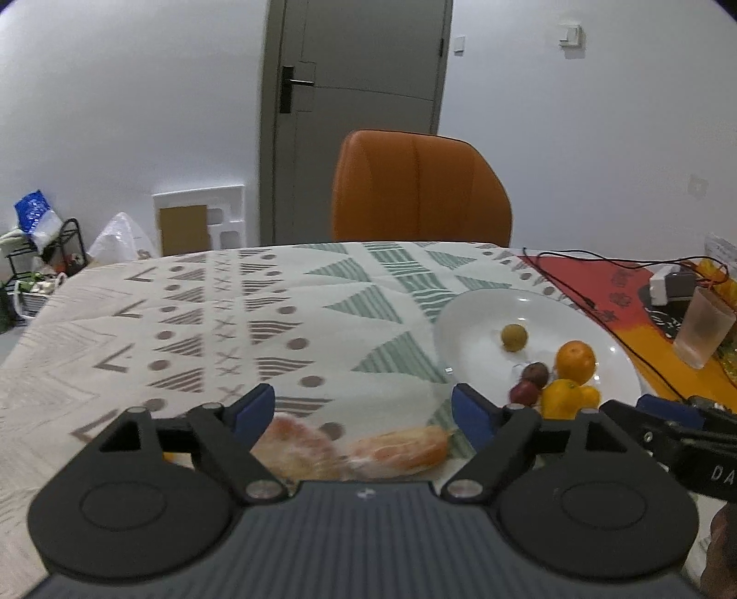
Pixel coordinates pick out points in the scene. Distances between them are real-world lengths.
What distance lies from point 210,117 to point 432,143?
1086 mm

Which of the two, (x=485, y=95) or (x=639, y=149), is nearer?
(x=639, y=149)

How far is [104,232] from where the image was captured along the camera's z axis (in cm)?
117.2

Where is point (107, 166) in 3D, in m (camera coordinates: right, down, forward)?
(-1.220, -0.670, 1.175)

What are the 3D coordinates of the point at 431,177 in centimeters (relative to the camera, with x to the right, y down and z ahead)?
(15.6, -30.8, 75.9)

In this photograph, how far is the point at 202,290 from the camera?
0.356 meters

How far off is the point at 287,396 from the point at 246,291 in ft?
0.539

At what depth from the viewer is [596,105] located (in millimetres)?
694

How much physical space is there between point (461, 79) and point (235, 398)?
164.7 cm

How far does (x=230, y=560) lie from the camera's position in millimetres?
39

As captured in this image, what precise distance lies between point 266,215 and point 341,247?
124.8 cm

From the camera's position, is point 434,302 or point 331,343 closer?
point 331,343

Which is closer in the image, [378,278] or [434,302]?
[434,302]

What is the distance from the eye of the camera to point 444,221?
2.615 feet

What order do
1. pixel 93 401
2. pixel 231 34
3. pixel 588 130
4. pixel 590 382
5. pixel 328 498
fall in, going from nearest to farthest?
1. pixel 328 498
2. pixel 93 401
3. pixel 590 382
4. pixel 588 130
5. pixel 231 34

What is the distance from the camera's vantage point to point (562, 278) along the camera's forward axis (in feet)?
1.628

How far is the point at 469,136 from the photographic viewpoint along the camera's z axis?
1.339 metres

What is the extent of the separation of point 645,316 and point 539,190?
73.7cm

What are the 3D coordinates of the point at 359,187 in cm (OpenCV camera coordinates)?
(-1.1, -23.7, 64.9)

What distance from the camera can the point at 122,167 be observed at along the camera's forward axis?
1211 millimetres

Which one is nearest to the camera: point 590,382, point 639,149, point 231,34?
point 590,382

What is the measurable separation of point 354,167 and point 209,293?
0.420 m

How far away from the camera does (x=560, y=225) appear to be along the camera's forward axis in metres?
0.952
